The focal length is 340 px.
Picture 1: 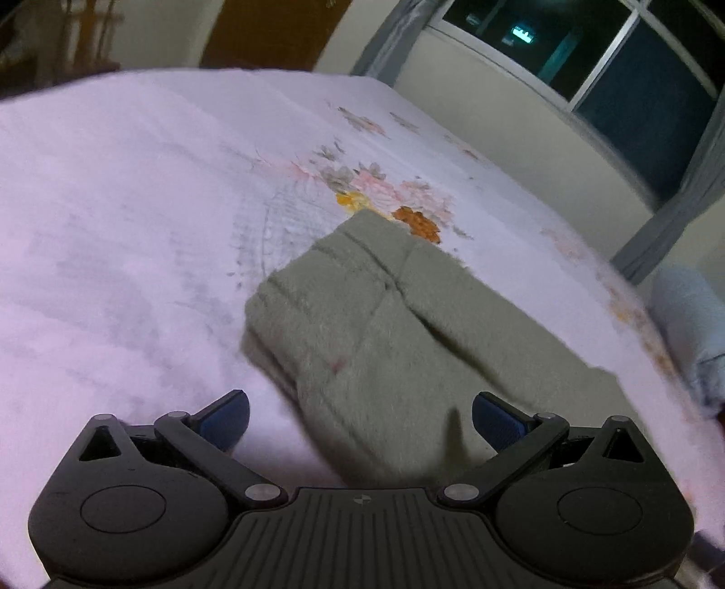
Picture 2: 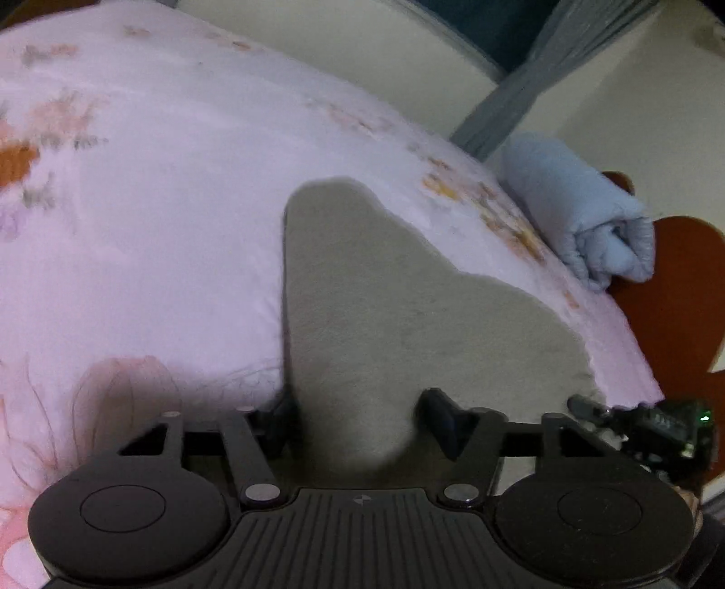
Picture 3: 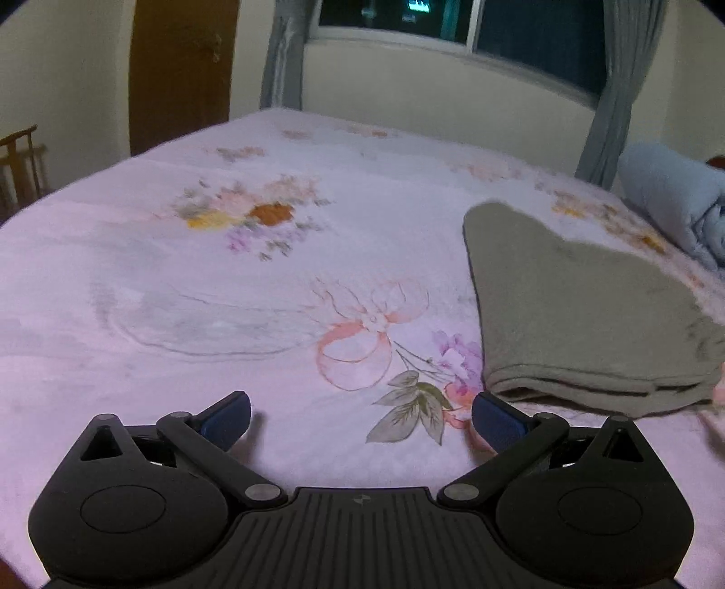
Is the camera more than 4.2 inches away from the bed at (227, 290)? Yes
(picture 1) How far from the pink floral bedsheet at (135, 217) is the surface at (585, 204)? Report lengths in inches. 73.2 inches
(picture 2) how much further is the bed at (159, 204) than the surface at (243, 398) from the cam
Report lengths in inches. 1.4 inches
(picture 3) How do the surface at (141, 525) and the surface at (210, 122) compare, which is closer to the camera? The surface at (141, 525)
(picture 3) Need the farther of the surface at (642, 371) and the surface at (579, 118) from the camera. The surface at (579, 118)
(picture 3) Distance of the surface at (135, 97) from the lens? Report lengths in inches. 55.7 inches
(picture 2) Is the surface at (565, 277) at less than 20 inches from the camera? No
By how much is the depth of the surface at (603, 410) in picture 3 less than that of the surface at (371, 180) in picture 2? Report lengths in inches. 6.5 inches
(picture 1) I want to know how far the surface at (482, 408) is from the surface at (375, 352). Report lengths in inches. 2.1 inches
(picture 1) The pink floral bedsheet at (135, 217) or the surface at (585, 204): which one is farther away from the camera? The surface at (585, 204)
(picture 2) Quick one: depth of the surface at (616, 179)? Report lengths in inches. 42.5 inches
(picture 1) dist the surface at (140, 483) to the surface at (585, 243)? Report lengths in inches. 50.1 inches
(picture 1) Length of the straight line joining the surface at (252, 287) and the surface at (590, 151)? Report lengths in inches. 71.2 inches
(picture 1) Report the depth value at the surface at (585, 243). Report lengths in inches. 38.4 inches
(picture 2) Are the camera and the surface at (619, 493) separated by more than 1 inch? Yes
